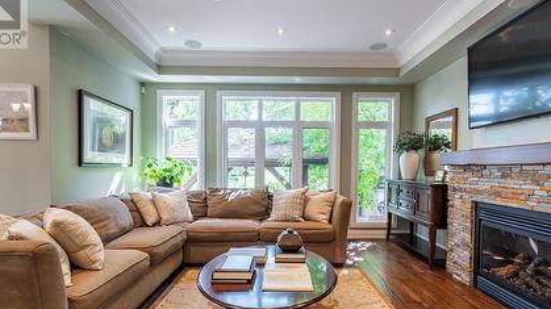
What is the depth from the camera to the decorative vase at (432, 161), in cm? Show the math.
Edge pixels: (433, 150), (433, 176)
Real size across the line of sight ~ 33.9 cm
Size in pixels = 176 - 150 = 26 px
Focal length ~ 310 px
Distance = focal length * real size / size in pixels = 310 * 33.9 / 26 = 404.2 cm
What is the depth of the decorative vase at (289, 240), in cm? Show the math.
Edge pixels: (276, 243), (303, 243)
Real size across the line of sight ~ 20.8 cm
Size in pixels = 303 - 276 = 27 px
Distance = focal length * real size / size in pixels = 310 * 20.8 / 27 = 238.8 cm
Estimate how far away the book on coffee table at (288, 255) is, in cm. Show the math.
Edge pixels: (275, 256), (305, 255)
Real size across the line of sight ~ 22.0 cm
Size in pixels = sqrt((305 - 275)**2 + (256 - 255)**2) = 30 px
Distance = focal length * real size / size in pixels = 310 * 22.0 / 30 = 227.3 cm
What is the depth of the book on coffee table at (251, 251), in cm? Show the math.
Edge pixels: (227, 252), (267, 257)
Real size across the line of sight ~ 30.2 cm
Size in pixels = sqrt((267 - 227)**2 + (257 - 252)**2) = 40 px
Distance = focal length * real size / size in pixels = 310 * 30.2 / 40 = 234.1 cm
